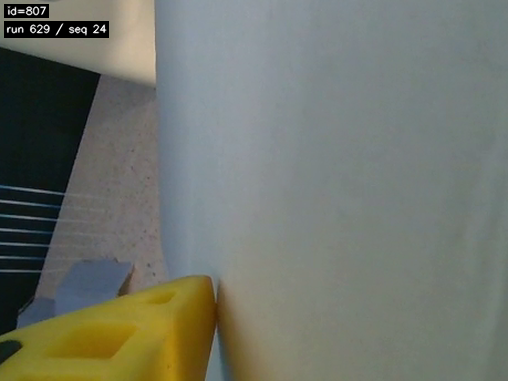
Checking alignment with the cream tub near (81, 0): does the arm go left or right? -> Confirmed: left.
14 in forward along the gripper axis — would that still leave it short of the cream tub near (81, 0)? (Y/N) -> N
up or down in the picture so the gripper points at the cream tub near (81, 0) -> Up.
